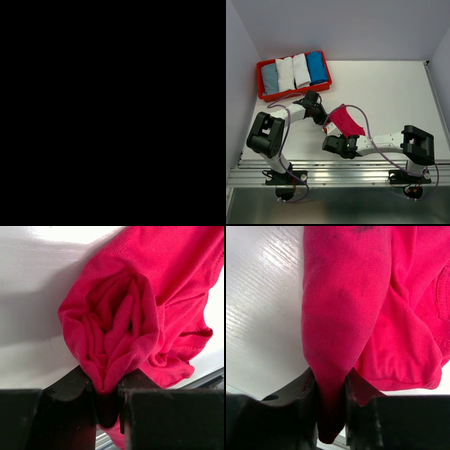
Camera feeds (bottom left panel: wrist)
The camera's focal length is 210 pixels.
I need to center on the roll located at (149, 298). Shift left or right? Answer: The answer is right.
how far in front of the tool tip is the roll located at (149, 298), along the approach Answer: About 0.015 meters.
